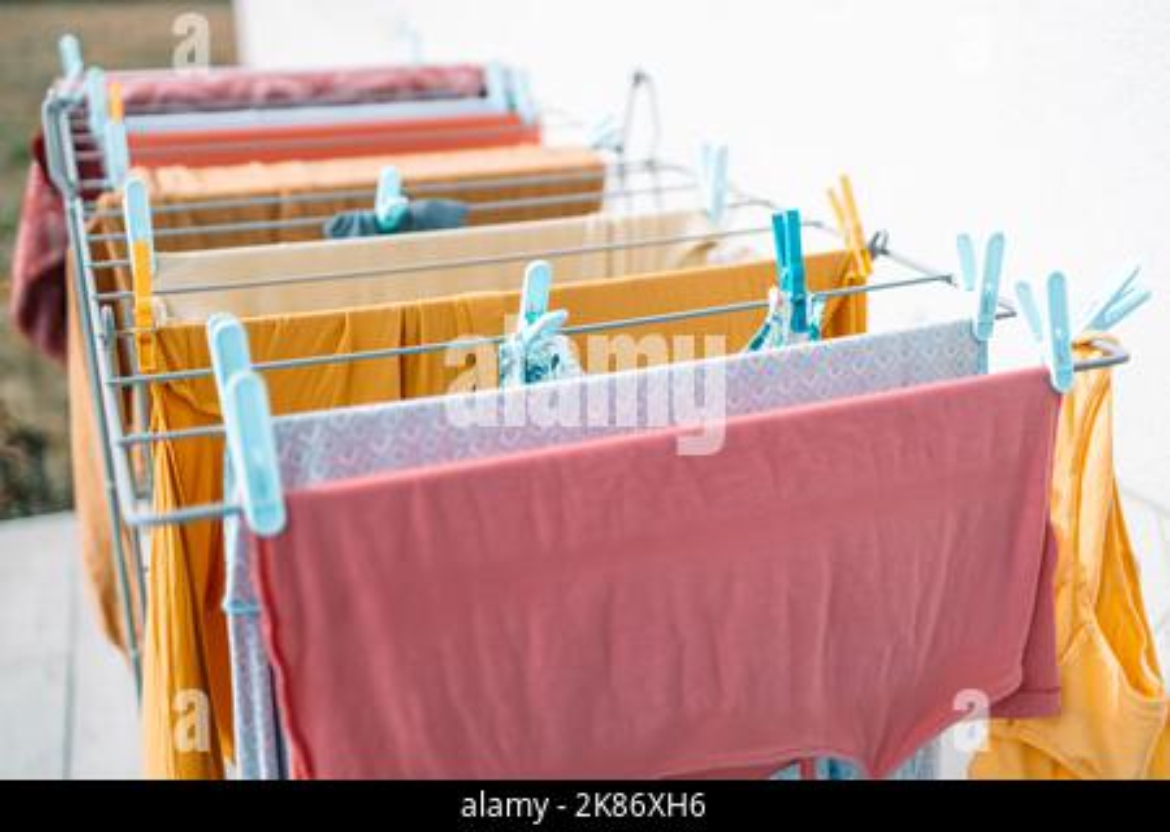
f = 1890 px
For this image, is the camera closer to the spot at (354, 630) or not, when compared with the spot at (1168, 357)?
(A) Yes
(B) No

(A)

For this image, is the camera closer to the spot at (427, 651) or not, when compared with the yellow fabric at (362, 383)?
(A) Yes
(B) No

(A)

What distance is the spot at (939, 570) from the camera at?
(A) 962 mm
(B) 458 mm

(A)

